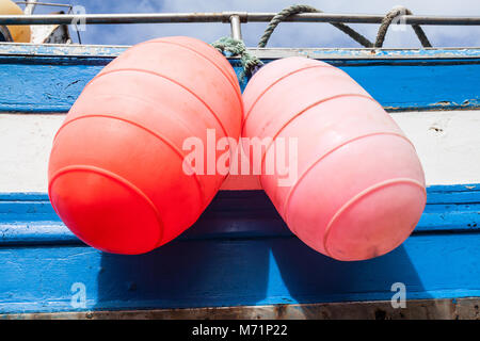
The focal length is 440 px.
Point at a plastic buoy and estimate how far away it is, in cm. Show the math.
Position in the image: (143, 144)
Endpoints: (85, 242), (203, 44)
Size in pixels = sqrt((203 - 85)^2 + (242 - 44)^2) = 230 px
Actual size ≈ 62.0 cm
Distance = focal length * actual size / size in pixels = 440 * 62.0 / 230 = 118.6 cm
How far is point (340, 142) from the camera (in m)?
1.195
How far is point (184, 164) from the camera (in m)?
1.192
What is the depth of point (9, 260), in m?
1.507
